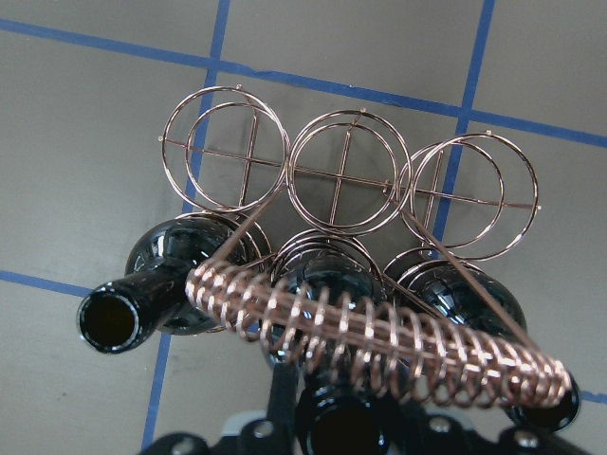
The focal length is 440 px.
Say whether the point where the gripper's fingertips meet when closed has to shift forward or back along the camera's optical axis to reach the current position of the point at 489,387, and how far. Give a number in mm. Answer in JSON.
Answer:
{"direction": "back", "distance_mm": 61}

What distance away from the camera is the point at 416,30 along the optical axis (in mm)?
397

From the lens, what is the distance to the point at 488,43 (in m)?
0.396

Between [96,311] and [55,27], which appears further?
[55,27]

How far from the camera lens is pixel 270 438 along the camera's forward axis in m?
0.108

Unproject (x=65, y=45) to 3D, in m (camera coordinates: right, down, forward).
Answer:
(-0.229, -0.168, 0.410)

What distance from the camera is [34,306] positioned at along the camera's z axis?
43.6 cm

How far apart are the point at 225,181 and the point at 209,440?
262mm

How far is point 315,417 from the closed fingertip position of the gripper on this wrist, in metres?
0.034

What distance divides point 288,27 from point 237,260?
22.1 centimetres

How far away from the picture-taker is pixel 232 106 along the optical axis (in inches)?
16.11

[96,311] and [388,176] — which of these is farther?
[388,176]

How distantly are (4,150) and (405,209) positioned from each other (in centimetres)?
38.8

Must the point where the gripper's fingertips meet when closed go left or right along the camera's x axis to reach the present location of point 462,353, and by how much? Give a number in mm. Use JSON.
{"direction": "right", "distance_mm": 23}

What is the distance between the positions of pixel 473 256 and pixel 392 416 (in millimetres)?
316

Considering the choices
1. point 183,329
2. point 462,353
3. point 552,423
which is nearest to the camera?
point 462,353

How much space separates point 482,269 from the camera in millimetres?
415

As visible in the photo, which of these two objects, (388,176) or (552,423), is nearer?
(552,423)

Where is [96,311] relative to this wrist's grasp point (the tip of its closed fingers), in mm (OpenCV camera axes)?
(-92, -27, 8)

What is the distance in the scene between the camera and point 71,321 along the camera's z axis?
0.437m

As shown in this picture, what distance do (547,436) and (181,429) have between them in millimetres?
417

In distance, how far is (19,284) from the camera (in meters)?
0.435

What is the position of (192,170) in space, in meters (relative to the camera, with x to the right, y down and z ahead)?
(-0.111, -0.052, 0.417)

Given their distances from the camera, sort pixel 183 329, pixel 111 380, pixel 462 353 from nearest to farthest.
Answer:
1. pixel 462 353
2. pixel 183 329
3. pixel 111 380

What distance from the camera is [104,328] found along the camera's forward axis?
6.61 inches

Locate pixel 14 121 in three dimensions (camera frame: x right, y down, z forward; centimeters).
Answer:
(-28.3, -9.9, 41.9)

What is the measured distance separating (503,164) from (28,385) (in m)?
0.517
